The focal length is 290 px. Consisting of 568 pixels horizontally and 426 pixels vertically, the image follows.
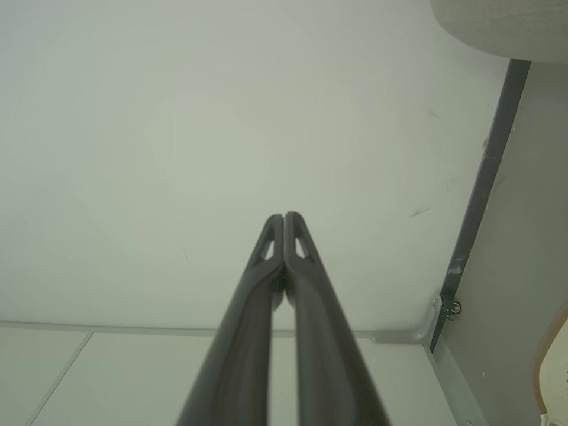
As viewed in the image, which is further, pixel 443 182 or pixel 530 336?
pixel 443 182

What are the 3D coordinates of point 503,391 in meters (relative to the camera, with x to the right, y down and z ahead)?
(0.584, 0.473, 0.748)

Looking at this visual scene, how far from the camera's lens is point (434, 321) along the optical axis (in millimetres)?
999

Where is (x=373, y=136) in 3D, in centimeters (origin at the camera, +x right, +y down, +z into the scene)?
(22.5, -19.2, 76.6)

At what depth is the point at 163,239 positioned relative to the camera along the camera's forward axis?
0.895 m

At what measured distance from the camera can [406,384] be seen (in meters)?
0.914

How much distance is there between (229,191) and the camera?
830 mm

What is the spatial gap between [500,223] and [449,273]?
25.2cm

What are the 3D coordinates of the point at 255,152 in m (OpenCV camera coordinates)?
(-0.077, -0.158, 0.780)

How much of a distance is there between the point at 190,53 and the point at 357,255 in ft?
2.360

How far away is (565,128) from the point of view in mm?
606

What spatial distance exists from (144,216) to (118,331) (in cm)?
53.3

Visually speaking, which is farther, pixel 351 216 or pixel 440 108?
pixel 351 216

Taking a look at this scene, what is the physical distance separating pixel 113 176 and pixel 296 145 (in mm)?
508

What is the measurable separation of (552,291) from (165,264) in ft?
3.339

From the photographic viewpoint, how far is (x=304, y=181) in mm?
823

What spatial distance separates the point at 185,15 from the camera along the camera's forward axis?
2.060 ft

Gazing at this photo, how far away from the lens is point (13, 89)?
678 millimetres

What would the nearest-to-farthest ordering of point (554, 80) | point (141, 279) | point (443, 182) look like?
point (554, 80), point (443, 182), point (141, 279)

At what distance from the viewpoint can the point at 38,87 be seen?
68.1cm

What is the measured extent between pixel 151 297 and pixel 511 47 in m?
1.110

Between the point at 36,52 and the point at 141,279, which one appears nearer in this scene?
the point at 36,52

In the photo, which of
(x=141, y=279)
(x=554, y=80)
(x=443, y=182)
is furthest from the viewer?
(x=141, y=279)
